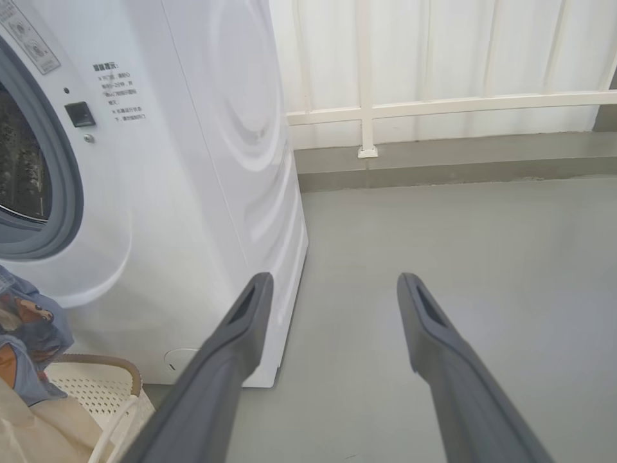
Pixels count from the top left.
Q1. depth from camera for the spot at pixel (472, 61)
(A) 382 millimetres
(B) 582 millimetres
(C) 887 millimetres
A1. C

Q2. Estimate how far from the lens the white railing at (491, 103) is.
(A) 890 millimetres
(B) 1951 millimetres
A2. A

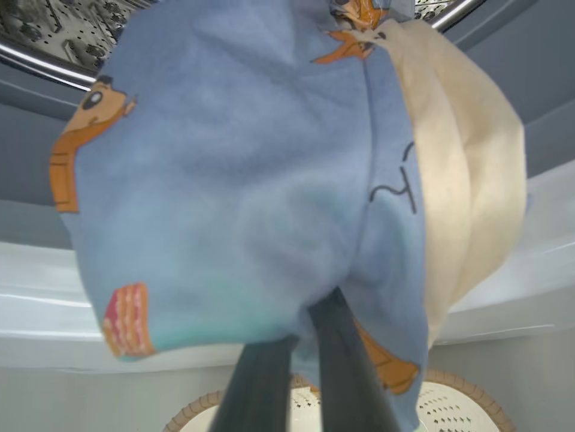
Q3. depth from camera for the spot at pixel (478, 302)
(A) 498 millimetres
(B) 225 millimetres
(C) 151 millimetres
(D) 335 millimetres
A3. C

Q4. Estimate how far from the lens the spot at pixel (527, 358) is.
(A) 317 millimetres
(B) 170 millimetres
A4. A

